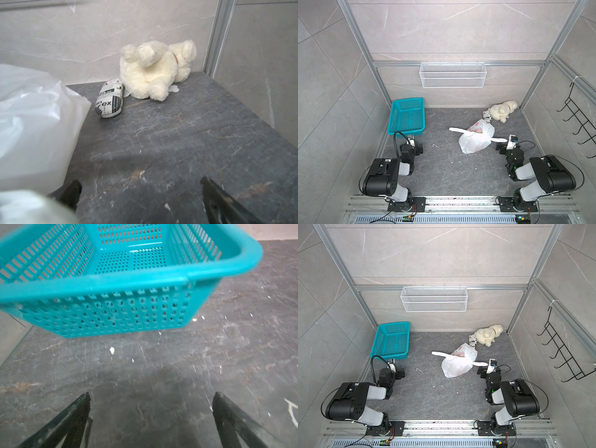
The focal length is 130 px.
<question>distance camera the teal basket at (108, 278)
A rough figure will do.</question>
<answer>around 8 centimeters</answer>
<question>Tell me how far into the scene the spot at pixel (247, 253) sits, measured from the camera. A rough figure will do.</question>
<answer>around 9 centimeters</answer>
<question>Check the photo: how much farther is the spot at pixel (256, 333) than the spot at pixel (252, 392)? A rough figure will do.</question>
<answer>around 4 centimeters</answer>
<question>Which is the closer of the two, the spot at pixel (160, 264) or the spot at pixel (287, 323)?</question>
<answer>the spot at pixel (287, 323)</answer>
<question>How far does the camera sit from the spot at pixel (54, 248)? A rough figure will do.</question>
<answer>around 21 centimeters</answer>
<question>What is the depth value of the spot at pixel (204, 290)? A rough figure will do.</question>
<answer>around 11 centimeters</answer>
